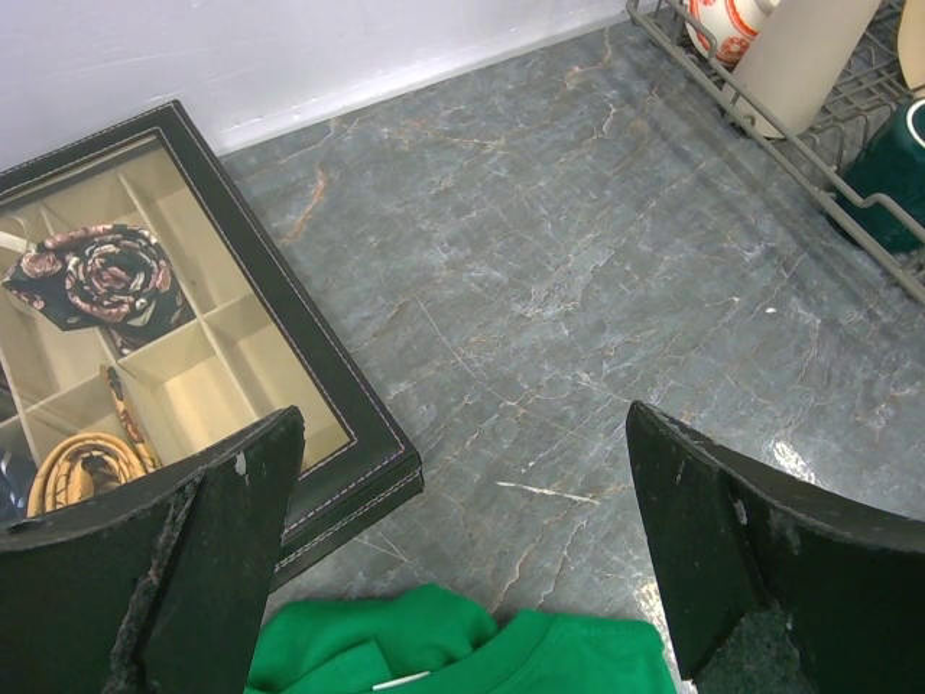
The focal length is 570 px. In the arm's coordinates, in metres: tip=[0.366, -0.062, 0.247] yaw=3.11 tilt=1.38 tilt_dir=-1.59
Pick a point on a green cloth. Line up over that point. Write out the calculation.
Green cloth: pixel (320, 647)
Going straight down, the gripper lands at: (477, 559)
Gap right in the image ≈ -0.082 m
Gap up in the image ≈ -0.051 m
Image right, in the arm's axes = (cos(yaw), sin(yaw)) = (cos(3.11), sin(3.11)) = (-1.000, 0.032)
Image up, in the arm's axes = (-sin(yaw), cos(yaw)) = (-0.032, -1.000)
Move = gap right × image right + gap up × image up = -0.082 × (-1.000, 0.032) + (-0.051) × (-0.032, -1.000) = (0.084, 0.048) m
Goal = tip + move = (0.366, -0.062) + (0.084, 0.048) = (0.450, -0.014) m
Length of the move = √(0.084² + 0.048²) = 0.097 m
Lined up before moving (within 0.02 m)? 0.097 ≥ 0.02, so no
